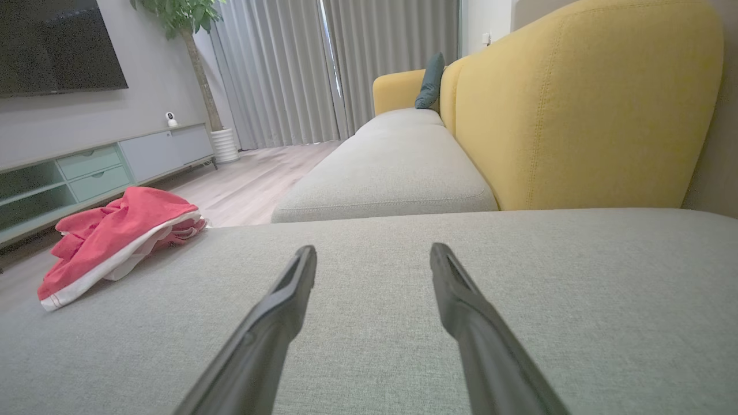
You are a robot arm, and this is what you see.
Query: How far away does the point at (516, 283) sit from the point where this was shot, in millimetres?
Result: Approximately 272 millimeters.
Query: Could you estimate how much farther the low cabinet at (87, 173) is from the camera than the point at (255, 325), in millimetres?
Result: About 1744 millimeters.
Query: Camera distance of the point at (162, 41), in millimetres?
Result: It's 2734 millimeters away.
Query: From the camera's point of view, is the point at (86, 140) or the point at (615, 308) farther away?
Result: The point at (86, 140), by depth.
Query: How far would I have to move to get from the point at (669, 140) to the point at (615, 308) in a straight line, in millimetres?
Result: Best guess: 428 millimeters.
